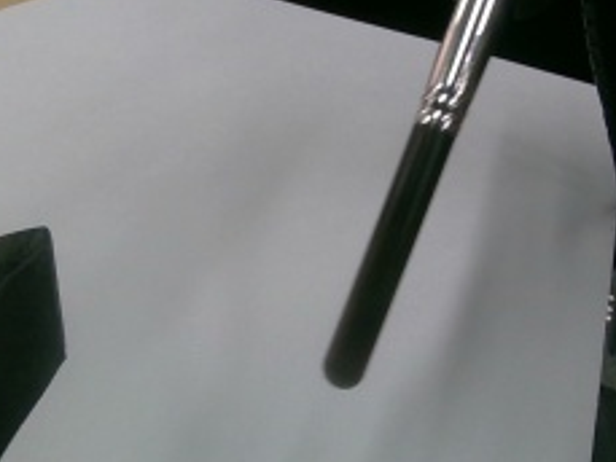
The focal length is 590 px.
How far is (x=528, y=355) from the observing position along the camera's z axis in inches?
10.33

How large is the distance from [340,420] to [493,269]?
4.97 inches

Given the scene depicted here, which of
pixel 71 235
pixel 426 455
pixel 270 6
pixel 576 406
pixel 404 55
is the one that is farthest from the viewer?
pixel 270 6

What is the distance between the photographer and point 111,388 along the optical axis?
218 millimetres

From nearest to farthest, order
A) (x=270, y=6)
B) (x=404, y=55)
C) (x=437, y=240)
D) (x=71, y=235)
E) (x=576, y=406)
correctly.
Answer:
(x=576, y=406)
(x=71, y=235)
(x=437, y=240)
(x=404, y=55)
(x=270, y=6)

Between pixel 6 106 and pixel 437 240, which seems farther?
pixel 6 106

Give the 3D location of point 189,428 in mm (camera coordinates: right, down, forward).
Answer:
(-43, 71, 210)

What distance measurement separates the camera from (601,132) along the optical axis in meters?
0.439

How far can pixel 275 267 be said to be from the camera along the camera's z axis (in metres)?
0.281

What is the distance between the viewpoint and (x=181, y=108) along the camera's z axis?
385 millimetres

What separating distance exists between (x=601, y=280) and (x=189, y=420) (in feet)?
0.721

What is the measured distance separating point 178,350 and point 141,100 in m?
0.212

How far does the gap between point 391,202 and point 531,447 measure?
132mm

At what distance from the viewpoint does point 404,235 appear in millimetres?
150

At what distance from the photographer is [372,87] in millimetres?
446

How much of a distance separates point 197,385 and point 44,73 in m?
0.280

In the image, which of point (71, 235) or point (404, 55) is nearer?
point (71, 235)

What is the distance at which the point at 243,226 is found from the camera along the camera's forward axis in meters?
0.301

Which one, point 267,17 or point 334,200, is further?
point 267,17

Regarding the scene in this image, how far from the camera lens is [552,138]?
42.2 centimetres

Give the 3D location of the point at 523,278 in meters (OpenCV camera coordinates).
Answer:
(0.108, 0.024, 0.302)

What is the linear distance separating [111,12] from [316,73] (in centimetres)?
19.8

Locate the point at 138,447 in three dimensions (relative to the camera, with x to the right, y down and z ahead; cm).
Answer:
(-5.9, 7.5, 20.2)
